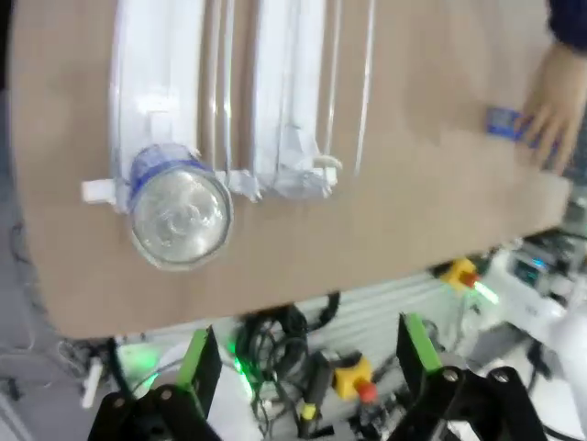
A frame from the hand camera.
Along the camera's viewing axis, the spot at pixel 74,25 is 0.189 m out.
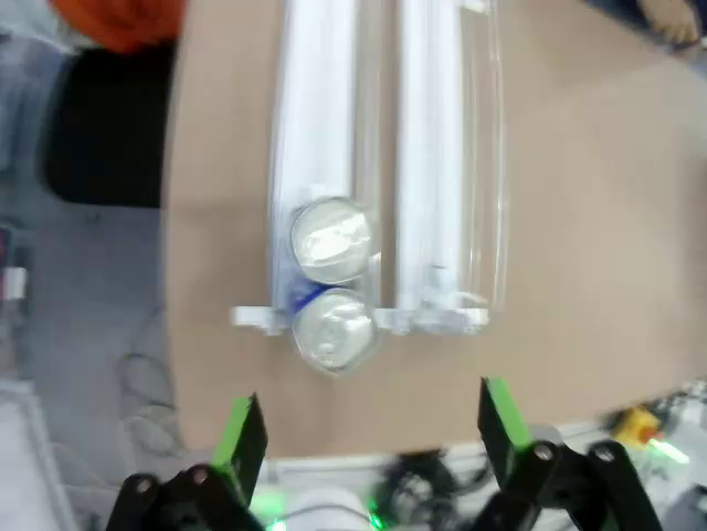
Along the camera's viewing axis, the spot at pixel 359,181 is 0.368 m out.
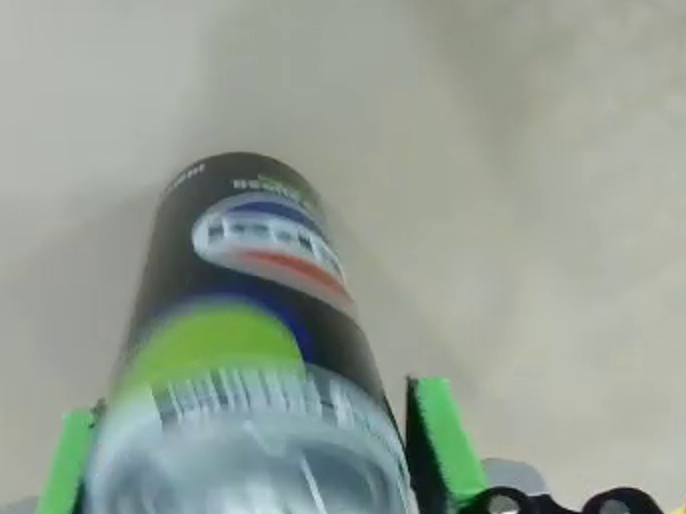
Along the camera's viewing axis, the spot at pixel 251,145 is 0.225 m out.
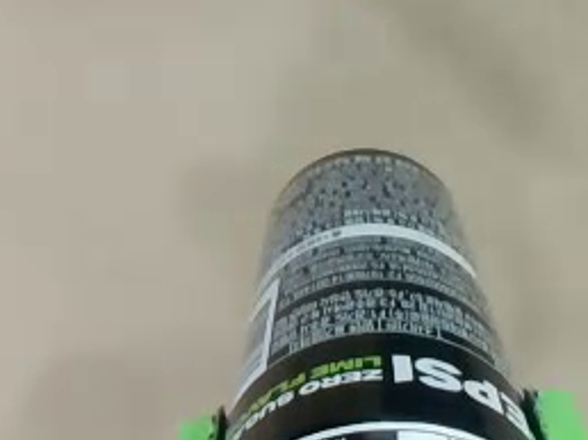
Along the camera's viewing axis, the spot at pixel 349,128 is 0.362 m out.
